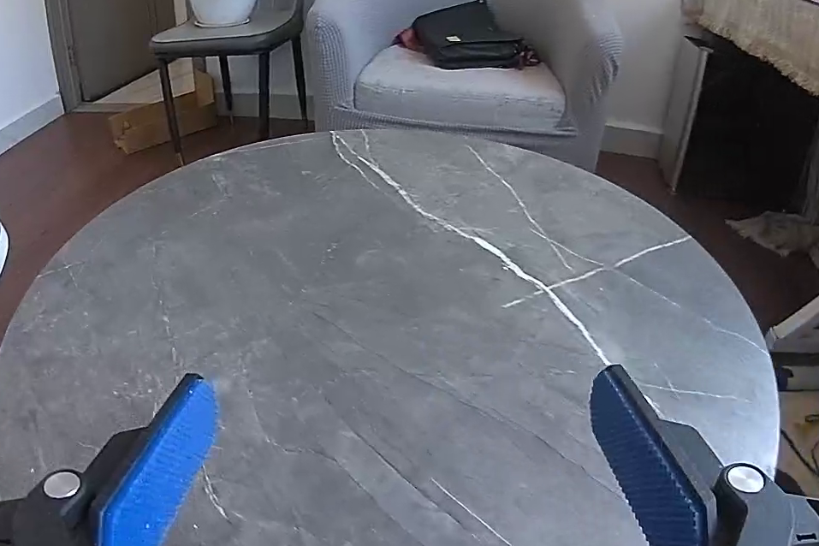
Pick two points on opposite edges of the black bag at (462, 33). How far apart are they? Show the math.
Real size ≈ 24.8 cm
Edge pixels: (416, 35), (508, 33)
Size in pixels = √((508 − 416)² + (35 − 33)²) = 92 px
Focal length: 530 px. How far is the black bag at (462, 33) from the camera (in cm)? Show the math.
Depth = focal length × real size ÷ size in pixels = 530 × 24.8 ÷ 92 = 142.9 cm
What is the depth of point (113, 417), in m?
0.221
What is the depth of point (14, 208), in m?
1.386
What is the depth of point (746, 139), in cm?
133.9
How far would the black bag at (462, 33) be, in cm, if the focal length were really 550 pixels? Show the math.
Depth = focal length × real size ÷ size in pixels = 550 × 24.8 ÷ 92 = 148.3 cm
